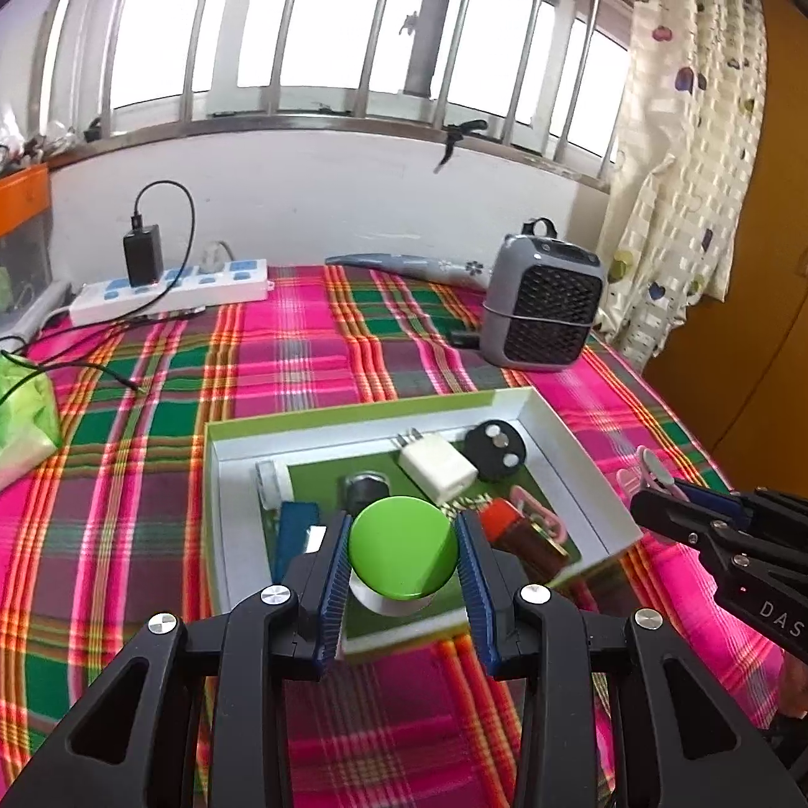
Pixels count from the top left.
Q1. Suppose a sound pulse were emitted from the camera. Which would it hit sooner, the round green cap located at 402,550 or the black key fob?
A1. the round green cap

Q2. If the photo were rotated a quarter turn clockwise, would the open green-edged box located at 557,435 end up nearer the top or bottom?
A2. bottom

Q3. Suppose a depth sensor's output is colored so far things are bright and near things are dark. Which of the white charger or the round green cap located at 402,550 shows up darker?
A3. the round green cap

